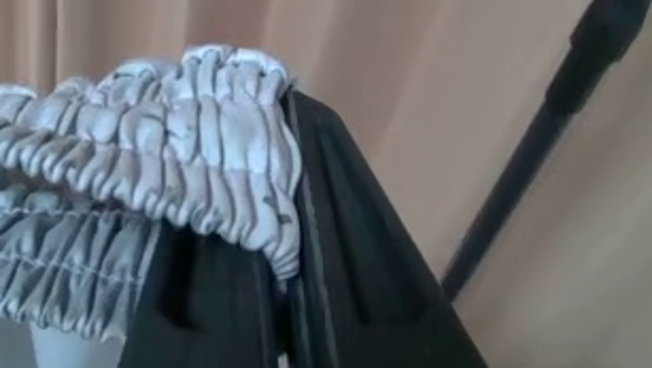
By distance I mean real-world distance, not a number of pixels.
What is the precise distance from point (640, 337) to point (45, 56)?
89.5 centimetres

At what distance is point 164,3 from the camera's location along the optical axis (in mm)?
839

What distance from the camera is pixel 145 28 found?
879 mm

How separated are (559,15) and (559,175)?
0.720 feet

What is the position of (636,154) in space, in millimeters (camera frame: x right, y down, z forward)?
(330, -34, 797)

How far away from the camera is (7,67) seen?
3.369ft

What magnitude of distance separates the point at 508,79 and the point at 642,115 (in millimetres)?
141

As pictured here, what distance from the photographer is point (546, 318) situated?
3.255 feet

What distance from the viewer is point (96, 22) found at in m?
0.92

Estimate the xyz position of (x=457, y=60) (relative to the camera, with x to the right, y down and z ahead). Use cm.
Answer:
(14.3, -13.7, 78.5)

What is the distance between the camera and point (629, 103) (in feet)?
2.51

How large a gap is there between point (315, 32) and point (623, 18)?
410mm

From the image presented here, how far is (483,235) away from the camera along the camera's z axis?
599 mm

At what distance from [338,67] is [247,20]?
0.13m

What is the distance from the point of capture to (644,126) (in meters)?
0.77

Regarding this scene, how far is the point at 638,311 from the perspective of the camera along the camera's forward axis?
0.94 m

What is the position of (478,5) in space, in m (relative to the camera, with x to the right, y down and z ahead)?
(0.157, -0.187, 0.738)

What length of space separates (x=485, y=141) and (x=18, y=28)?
0.67 metres
